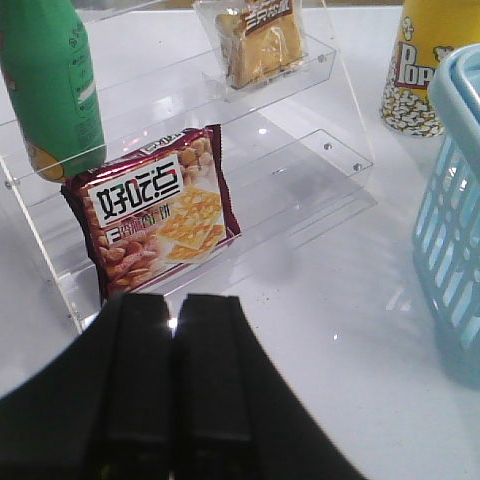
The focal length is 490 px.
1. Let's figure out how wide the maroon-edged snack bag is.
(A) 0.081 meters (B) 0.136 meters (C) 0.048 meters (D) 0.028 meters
(B) 0.136 meters
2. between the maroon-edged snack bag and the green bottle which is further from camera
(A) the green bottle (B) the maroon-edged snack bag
(B) the maroon-edged snack bag
